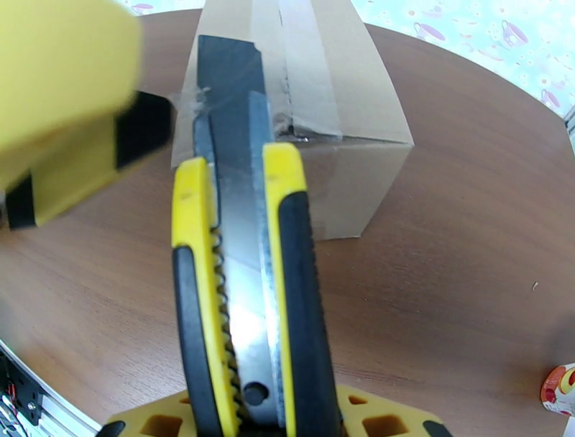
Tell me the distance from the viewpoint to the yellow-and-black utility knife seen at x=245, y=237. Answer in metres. From the viewpoint of this photo, the yellow-and-black utility knife seen at x=245, y=237 is 0.062 meters away.
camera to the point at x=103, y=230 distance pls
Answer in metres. Seen from the camera, the point at x=103, y=230 lies at a depth of 0.314 meters.
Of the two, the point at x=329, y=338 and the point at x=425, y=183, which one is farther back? Of the point at x=329, y=338 and the point at x=425, y=183, the one farther from the camera is the point at x=425, y=183.
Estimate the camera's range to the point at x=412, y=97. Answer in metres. The estimated depth of the point at x=412, y=97 from the camera is 0.350 meters.
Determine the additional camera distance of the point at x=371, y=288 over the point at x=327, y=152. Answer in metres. Along the optical axis, the point at x=371, y=288 is offset behind the point at x=327, y=152 by 0.133 meters.
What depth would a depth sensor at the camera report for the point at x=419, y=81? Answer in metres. The point at x=419, y=81 lies at roughly 0.361 meters from the camera.
